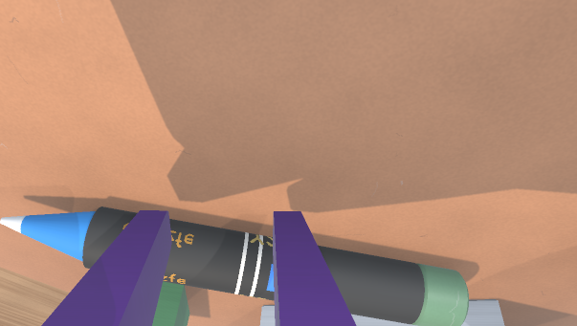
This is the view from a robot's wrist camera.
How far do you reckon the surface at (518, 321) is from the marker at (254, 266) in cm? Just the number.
11
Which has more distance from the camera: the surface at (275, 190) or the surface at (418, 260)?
surface at (418, 260)
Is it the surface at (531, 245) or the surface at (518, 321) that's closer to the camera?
surface at (531, 245)
